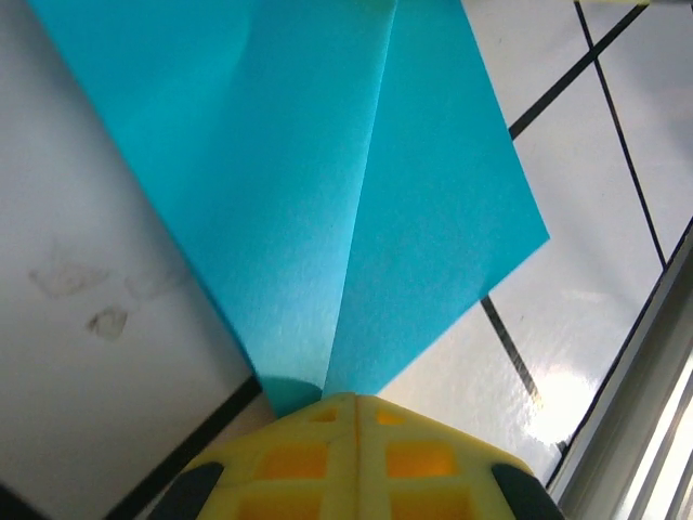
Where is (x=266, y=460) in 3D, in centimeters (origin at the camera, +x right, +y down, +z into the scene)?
(-1.3, 3.2, 7.0)

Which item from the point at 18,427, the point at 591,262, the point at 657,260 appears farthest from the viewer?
the point at 657,260

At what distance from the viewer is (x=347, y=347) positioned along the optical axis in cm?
9.7

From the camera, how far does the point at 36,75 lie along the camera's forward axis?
0.065m

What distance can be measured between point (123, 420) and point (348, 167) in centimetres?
6.7

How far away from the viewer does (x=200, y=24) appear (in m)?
0.078

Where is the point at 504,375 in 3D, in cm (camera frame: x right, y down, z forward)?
(4.7, 3.3, 12.7)

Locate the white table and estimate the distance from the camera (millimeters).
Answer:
(97,358), 70 millimeters

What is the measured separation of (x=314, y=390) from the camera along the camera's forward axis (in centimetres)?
9.2

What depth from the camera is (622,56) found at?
0.544ft

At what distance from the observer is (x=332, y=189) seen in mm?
95

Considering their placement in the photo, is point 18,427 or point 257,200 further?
point 257,200

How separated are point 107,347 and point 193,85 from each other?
0.048 meters

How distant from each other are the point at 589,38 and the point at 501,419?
0.448 feet

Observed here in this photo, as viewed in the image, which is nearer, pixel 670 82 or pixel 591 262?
pixel 591 262

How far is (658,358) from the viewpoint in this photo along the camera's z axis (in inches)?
7.18

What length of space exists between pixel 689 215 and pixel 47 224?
0.825ft

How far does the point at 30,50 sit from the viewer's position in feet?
0.212
